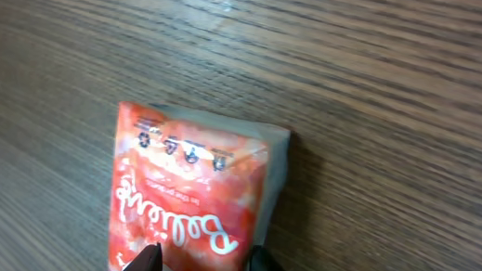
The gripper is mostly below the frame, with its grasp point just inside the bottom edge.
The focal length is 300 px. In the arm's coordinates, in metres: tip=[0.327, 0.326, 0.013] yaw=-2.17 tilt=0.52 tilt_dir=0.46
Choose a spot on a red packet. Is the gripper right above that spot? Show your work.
Red packet: at (201, 162)
Going straight down, the gripper lands at: (204, 259)
Error right in the picture ≈ 0.002 m
Error up in the picture ≈ 0.033 m
Picture right, in the arm's axes = (cos(yaw), sin(yaw)) = (cos(-2.17), sin(-2.17)) = (-0.564, -0.826)
Picture up, in the arm's axes = (-sin(yaw), cos(yaw)) = (0.826, -0.564)
Move = error right × picture right + error up × picture up = 0.002 × (-0.564, -0.826) + 0.033 × (0.826, -0.564) = (0.026, -0.020) m
Target = tip + move = (0.327, 0.326) + (0.026, -0.020) = (0.353, 0.306) m
Distance to move = √(0.026² + (-0.020)²) = 0.033 m
Lined up (within 0.02 m)? 0.033 ≥ 0.02, so no
